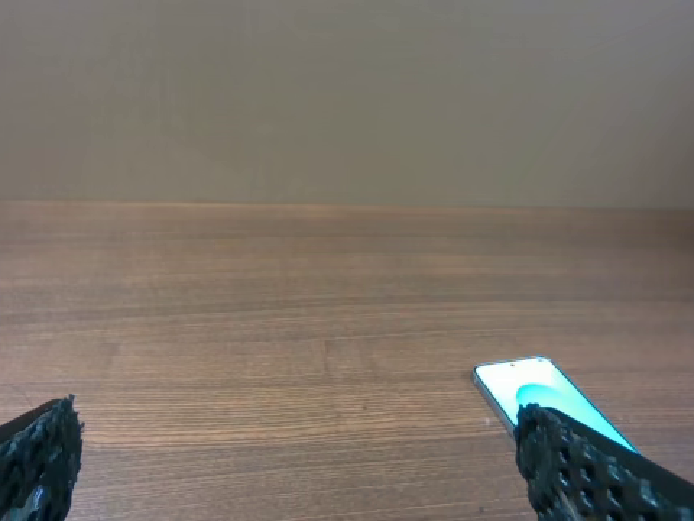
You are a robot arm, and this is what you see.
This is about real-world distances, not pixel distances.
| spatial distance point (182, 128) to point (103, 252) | 18.2 centimetres |
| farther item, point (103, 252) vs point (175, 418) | point (103, 252) |
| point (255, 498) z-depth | 26.1 centimetres |
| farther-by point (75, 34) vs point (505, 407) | 14.2 centimetres |
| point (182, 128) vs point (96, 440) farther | point (182, 128) |
